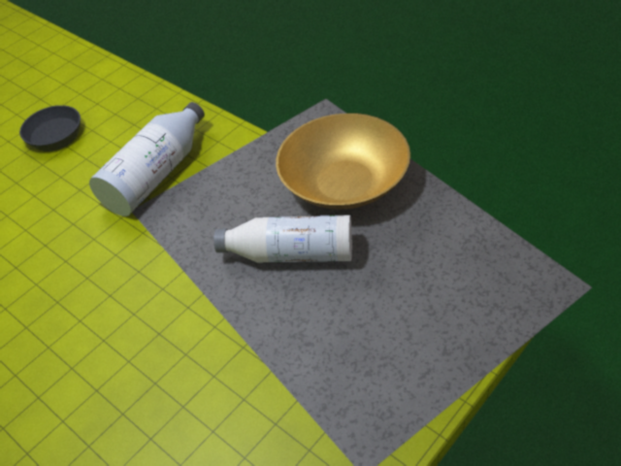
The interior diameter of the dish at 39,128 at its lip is 8.9 centimeters.
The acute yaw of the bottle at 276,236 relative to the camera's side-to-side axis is 4°.
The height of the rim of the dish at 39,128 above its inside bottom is 1.7 centimeters.
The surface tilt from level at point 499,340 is 0°.
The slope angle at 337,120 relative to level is 61°.
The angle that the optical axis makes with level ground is 48°.
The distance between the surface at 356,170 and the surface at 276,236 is 19.0 centimeters.
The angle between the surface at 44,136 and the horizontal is 0°.
